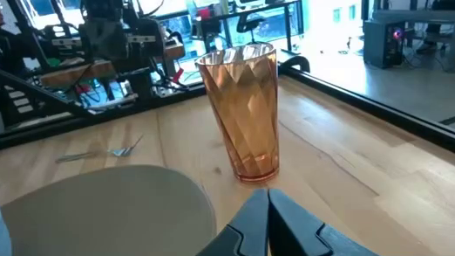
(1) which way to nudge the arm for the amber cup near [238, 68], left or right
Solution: left
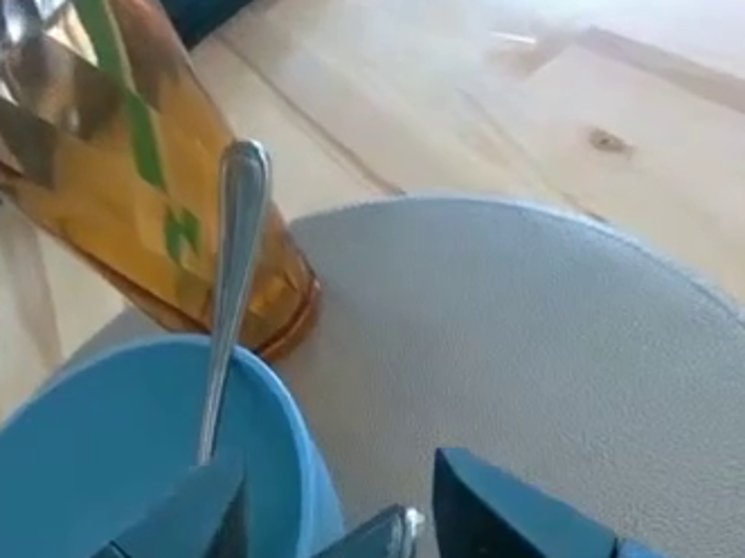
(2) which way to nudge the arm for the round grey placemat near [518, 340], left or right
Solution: right
